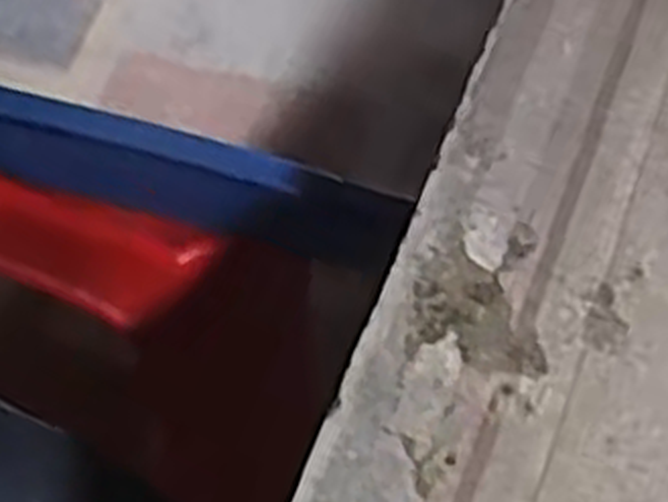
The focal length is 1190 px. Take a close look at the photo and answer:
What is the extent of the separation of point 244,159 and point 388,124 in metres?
0.093

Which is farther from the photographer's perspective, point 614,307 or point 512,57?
point 512,57

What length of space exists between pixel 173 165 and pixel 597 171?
0.602 ft

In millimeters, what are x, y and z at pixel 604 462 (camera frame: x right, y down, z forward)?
(63, 49, 293)

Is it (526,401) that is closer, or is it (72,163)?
(526,401)

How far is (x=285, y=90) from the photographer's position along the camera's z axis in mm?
544

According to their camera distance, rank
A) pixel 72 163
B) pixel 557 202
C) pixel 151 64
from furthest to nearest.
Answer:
1. pixel 151 64
2. pixel 72 163
3. pixel 557 202

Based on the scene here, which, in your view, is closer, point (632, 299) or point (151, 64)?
point (632, 299)

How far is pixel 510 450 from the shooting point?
11.45 inches

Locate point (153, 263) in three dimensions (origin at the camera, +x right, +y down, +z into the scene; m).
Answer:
(-0.080, 0.005, 0.524)

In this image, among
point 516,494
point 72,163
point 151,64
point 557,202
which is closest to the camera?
point 516,494

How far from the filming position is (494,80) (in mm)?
348

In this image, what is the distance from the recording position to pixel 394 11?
1.856ft

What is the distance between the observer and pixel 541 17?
14.27 inches

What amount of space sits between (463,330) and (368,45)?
27.6cm

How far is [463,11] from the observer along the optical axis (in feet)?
1.840

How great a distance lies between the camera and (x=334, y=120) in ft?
1.727

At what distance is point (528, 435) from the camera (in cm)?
29.4

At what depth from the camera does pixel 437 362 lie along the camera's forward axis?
0.991ft

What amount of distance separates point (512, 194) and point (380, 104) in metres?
0.208

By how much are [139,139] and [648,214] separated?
20.5 cm

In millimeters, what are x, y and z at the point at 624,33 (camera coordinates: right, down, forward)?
(86, -65, 363)
